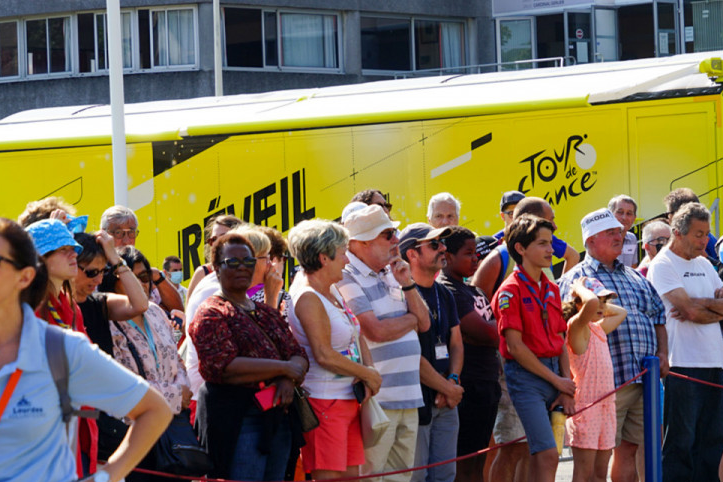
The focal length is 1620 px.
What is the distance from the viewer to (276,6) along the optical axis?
37483 mm

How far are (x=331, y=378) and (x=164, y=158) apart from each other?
11220 millimetres

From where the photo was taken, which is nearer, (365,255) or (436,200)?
(365,255)

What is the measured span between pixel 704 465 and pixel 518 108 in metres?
6.28

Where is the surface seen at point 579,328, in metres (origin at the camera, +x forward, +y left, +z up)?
(9.68, -1.31, -0.52)

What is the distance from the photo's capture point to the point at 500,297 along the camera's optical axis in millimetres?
9301

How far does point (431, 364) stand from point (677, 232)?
83.4 inches

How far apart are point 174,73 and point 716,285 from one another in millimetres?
27806

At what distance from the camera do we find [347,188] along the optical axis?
17.4 meters

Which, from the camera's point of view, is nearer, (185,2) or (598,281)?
(598,281)

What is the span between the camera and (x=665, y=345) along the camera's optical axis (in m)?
10.2

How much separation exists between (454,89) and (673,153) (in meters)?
3.53

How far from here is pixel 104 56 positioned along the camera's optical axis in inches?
1488

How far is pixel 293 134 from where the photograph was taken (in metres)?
18.1

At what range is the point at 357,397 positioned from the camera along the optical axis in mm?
8585

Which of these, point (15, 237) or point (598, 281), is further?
point (598, 281)

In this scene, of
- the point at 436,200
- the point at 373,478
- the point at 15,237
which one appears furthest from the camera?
the point at 436,200

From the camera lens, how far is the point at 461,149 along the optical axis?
1645 cm

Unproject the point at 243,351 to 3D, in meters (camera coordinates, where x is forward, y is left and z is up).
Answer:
(7.95, 0.57, -0.54)

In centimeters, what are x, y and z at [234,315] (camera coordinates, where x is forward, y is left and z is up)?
(800, 62, -36)

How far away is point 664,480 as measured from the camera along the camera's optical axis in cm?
1031

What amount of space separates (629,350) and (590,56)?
2982cm

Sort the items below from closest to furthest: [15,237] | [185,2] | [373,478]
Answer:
1. [15,237]
2. [373,478]
3. [185,2]
